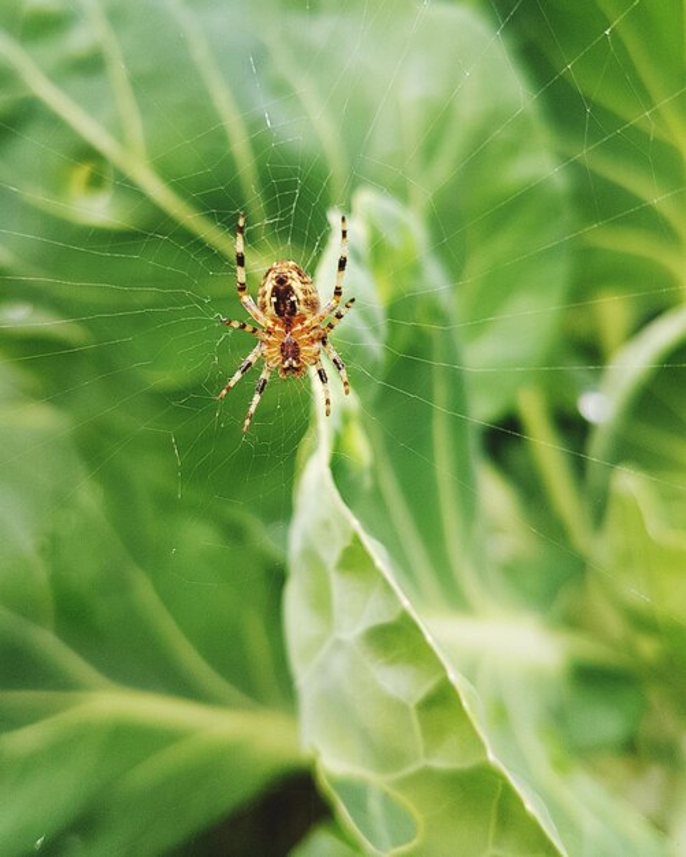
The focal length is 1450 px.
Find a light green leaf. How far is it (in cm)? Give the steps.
Location: (389, 701)
Edge pixels: (303, 471), (463, 853)
Size in the image = √((463 − 303)² + (853 − 471)²) = 414 px
Real size ≈ 5.0 cm
Depth = focal length × real size / size in the image = 1450 × 5.0 / 414 = 17.5 cm
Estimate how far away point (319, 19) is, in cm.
21.6
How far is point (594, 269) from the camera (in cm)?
23.7
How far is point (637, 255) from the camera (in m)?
0.232
